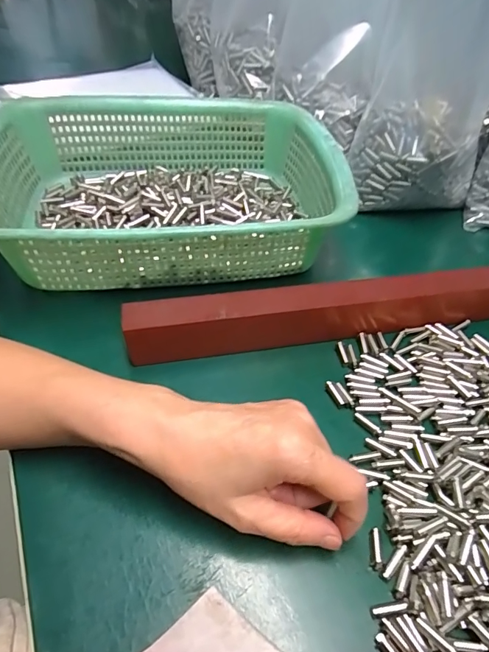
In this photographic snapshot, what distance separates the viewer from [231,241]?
1.087ft

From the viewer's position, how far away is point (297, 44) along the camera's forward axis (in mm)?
476

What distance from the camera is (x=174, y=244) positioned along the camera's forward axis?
323 mm

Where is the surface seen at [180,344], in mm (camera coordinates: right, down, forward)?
(-43, 14, 305)

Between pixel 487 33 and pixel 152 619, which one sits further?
pixel 487 33

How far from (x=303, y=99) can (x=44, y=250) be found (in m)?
0.321

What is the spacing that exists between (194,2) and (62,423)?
2.233 feet

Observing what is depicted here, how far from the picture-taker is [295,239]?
34.2 centimetres

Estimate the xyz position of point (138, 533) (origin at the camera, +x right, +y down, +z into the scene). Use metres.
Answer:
(-0.057, 0.114, 0.229)

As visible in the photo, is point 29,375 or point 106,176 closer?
point 29,375

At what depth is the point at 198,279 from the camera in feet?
1.180

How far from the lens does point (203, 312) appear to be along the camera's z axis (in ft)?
0.968

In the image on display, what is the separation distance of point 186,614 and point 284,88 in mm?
480

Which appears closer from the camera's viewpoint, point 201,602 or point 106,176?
point 201,602

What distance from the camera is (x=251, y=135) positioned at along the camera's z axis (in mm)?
475

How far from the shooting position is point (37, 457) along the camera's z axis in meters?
0.257

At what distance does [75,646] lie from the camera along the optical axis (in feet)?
0.628

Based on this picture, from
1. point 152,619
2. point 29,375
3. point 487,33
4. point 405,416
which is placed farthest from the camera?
point 487,33

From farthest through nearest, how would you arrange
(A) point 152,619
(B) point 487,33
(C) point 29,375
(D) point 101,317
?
(B) point 487,33 > (D) point 101,317 > (C) point 29,375 > (A) point 152,619

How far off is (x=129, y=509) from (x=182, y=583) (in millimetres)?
51

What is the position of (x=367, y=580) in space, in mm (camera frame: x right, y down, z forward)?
(66, 136, 210)

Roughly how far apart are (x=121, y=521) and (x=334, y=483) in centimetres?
12.3

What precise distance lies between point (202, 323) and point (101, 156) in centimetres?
27.3
